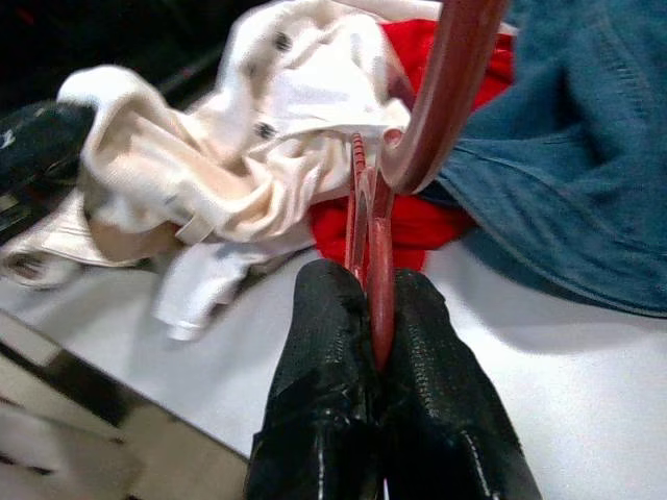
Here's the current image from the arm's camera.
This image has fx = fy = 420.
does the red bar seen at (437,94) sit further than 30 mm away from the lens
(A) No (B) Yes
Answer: B
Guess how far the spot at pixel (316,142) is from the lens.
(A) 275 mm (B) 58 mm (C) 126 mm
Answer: A
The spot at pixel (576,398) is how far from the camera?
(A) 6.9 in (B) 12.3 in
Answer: A
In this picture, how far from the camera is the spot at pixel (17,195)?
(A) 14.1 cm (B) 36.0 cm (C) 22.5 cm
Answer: C
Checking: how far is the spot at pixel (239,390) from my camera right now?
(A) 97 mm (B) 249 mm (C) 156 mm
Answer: B
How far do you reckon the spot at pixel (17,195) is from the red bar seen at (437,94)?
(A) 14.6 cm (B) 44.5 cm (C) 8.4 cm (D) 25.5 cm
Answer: D
